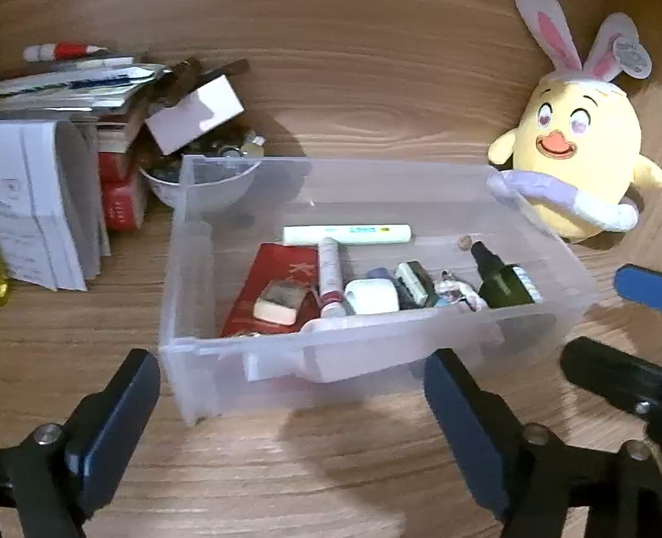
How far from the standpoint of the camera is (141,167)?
281 millimetres

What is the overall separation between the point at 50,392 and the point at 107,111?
0.179m

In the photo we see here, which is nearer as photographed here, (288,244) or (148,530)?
(148,530)

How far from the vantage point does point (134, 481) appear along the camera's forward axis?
6.42 inches

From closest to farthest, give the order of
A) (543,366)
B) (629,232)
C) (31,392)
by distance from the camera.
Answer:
(31,392)
(543,366)
(629,232)

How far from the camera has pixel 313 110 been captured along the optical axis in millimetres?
367

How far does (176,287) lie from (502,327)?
0.166m

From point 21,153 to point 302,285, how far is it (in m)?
0.196

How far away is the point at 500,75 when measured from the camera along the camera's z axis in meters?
0.379

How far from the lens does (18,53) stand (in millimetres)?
234

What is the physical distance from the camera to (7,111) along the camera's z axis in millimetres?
169

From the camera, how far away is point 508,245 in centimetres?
30.7

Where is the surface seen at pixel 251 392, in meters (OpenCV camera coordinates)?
(-0.038, 0.062, 0.186)

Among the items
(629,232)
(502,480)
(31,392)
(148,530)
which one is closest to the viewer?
(502,480)

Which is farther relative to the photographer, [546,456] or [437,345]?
[437,345]

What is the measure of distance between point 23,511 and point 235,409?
0.523ft

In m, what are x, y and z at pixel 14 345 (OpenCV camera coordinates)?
(-0.215, 0.056, 0.201)

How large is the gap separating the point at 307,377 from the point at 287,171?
0.508 ft

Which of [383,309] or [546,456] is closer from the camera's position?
[546,456]

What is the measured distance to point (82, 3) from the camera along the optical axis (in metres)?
0.232

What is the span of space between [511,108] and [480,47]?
92 mm

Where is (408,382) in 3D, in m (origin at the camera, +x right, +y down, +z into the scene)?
(0.046, 0.067, 0.222)

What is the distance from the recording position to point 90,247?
0.806 ft
